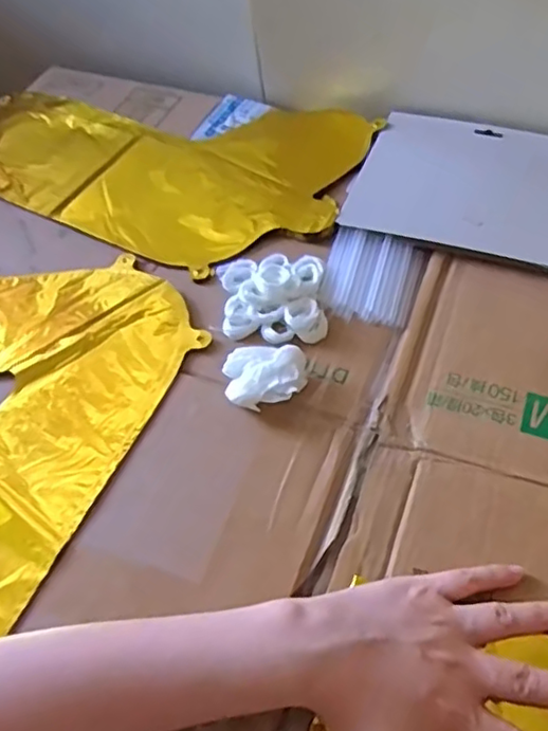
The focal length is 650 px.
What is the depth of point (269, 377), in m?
0.424
